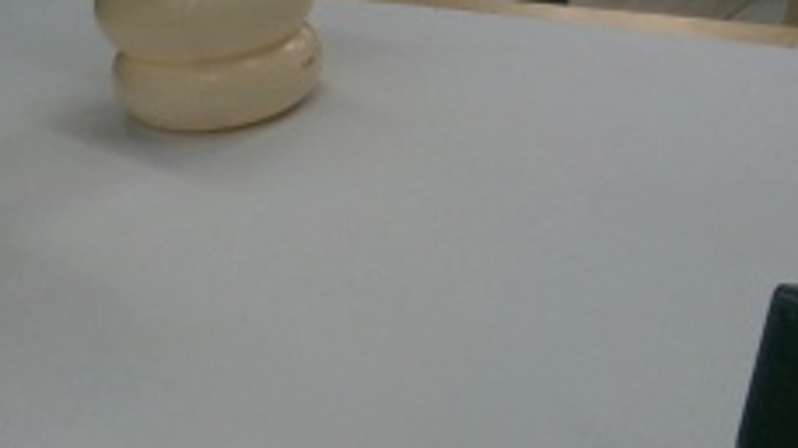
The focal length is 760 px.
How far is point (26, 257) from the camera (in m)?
0.279
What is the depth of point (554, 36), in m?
0.411
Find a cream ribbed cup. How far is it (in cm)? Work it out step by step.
Location: (215, 19)
Edges: (99, 21), (309, 21)
Apparent size = 309 - 99 = 210 px
True size: about 9.4 cm
Depth = focal length * true size / apparent size = 760 * 9.4 / 210 = 34.0 cm
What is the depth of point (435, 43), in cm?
42.5
